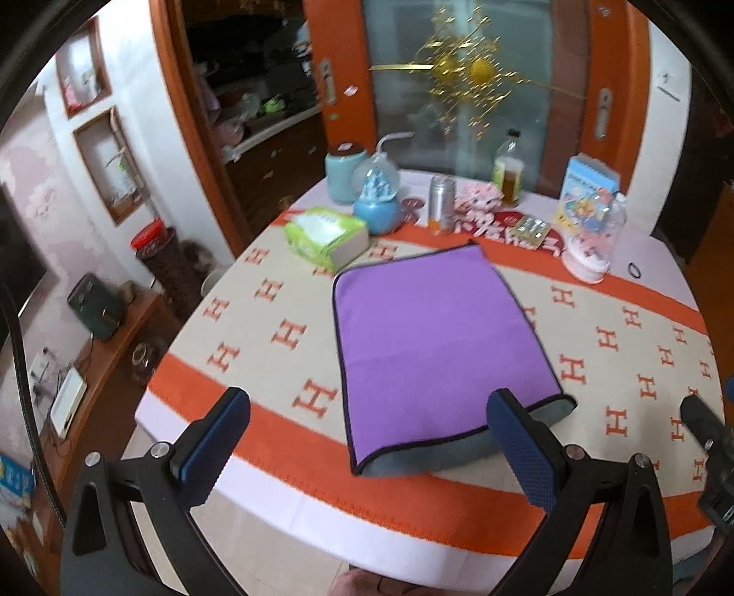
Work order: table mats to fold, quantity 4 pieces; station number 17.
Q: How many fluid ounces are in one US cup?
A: 8 fluid ounces
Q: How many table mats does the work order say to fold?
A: 4 pieces
Q: Compute the depth of the blue snow globe seen at <379, 202> in camera coordinates. Use inches. Digits only.
A: 20.2
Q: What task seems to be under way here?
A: It looks like the purple mat is being folded or spread out on the table.
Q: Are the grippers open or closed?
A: They look open.
Q: How far off is pixel <495, 305> from whoever took this picture, in inches? Digits only.
A: 16.2
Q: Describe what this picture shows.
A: Two dark gripper arms reach over a table with a patterned cloth, where a purple mat with a black border lies among household items such as bottles, a can and a pack of tissues.
